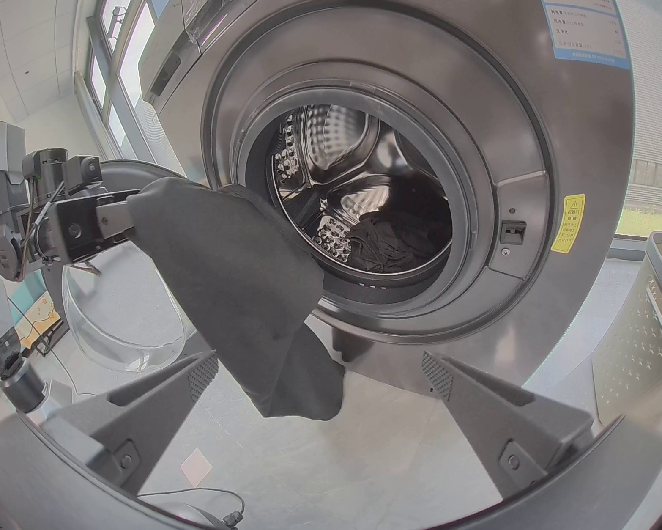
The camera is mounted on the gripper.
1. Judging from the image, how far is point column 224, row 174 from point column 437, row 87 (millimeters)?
roughly 308 millimeters
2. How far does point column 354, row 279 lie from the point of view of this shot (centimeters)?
roughly 40.6 centimeters
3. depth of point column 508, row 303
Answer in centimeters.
roughly 20.6 centimeters
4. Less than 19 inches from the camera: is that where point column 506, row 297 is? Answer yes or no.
yes
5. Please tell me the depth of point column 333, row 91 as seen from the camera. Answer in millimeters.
roughly 153 millimeters
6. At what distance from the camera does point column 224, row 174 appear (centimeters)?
roughly 30.3 centimeters
